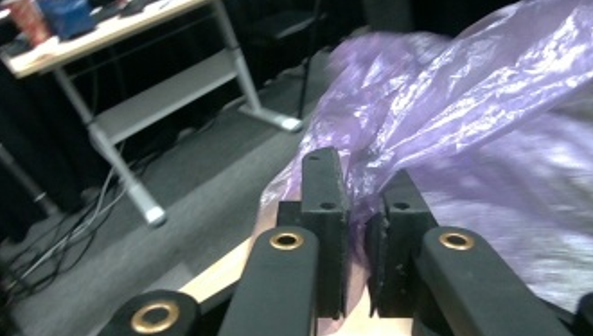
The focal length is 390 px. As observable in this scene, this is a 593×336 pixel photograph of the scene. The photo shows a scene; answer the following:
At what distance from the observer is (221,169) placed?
184.2 centimetres

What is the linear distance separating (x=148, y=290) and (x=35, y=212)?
0.881 m

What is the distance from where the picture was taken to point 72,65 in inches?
66.30

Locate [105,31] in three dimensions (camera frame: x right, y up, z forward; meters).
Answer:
(-0.623, 0.446, 1.309)

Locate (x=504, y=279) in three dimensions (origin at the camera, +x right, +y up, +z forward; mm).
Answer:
(34, -18, 61)

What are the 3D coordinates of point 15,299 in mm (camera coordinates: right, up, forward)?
(-1034, -485, 1470)

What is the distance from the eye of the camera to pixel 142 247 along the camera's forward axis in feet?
5.101

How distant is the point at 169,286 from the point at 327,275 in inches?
54.96

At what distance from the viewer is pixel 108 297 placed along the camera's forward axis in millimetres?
1380

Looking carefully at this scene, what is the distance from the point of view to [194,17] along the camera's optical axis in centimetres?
192.1

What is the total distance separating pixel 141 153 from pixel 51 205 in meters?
0.468

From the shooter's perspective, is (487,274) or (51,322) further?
(51,322)

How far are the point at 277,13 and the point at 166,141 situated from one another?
94.3 centimetres

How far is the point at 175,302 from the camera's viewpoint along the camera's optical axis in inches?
2.38

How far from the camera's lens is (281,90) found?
7.603 ft

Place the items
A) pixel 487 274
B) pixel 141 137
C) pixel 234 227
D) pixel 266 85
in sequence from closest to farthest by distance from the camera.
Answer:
pixel 487 274, pixel 234 227, pixel 141 137, pixel 266 85

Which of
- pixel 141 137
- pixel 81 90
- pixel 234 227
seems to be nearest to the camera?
pixel 234 227

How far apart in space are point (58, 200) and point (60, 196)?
0.066 feet

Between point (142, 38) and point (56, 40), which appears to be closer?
point (56, 40)

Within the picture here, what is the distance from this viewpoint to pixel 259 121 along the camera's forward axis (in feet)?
6.993

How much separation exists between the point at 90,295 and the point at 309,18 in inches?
59.48

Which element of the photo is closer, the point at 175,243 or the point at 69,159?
the point at 175,243

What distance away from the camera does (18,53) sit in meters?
1.300
